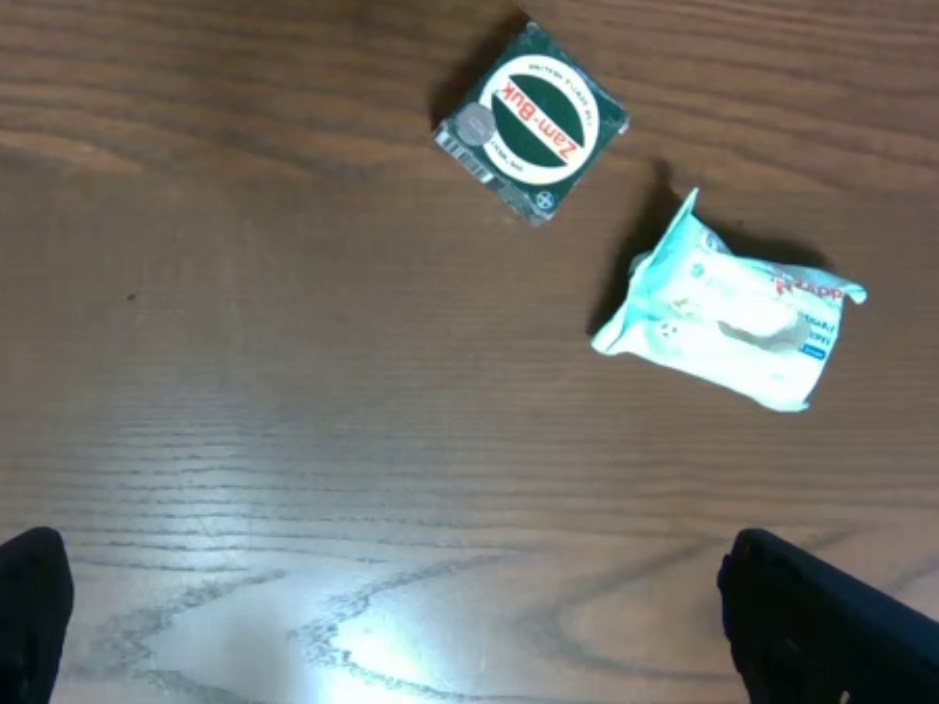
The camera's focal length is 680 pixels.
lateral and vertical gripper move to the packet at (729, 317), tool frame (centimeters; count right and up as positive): +15.5, -5.7
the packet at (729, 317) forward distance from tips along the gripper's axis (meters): 0.208
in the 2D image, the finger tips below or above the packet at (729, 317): below
